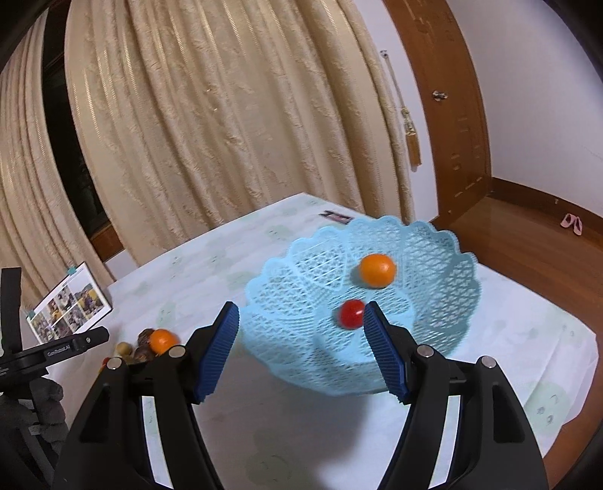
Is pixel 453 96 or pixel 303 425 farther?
pixel 453 96

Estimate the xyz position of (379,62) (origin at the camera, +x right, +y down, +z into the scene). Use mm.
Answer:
(327, -753, 678)

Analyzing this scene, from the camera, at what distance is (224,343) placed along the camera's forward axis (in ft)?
0.30

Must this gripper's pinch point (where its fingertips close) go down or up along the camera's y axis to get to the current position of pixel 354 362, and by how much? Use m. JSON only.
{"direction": "down", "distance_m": 0.062}

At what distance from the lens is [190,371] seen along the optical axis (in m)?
0.07

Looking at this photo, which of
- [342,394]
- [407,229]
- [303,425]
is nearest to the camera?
[342,394]

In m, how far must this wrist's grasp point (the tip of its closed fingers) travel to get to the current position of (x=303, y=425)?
0.10

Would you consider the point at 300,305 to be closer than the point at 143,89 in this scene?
Yes

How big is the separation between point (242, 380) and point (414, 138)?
51.50 inches

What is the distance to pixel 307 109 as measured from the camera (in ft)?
2.46

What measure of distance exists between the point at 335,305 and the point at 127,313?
435mm

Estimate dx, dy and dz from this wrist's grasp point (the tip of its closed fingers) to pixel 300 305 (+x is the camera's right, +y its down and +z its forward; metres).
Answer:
(0.000, 0.028, 0.120)

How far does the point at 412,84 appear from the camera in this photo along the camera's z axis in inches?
38.01

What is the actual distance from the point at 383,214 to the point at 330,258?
0.78 m

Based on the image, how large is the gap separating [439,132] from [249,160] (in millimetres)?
1252

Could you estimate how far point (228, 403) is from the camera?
0.17 meters

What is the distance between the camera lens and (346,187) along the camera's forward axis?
903 mm

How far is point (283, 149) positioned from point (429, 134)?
0.97 meters

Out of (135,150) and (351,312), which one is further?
(135,150)

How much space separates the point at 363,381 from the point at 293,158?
0.82 m

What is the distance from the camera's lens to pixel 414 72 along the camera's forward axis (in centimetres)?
94.2

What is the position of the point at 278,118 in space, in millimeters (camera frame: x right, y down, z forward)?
(-75, -467, 747)

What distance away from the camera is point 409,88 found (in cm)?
96.6

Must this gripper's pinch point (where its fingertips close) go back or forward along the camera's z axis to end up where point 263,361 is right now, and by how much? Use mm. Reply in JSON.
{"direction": "forward", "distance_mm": 22}

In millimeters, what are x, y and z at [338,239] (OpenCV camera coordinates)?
(49, -9, 284)

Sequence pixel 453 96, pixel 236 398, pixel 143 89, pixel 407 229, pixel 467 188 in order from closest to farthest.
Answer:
pixel 236 398 < pixel 407 229 < pixel 143 89 < pixel 453 96 < pixel 467 188

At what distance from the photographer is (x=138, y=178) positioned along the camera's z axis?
2.001 feet
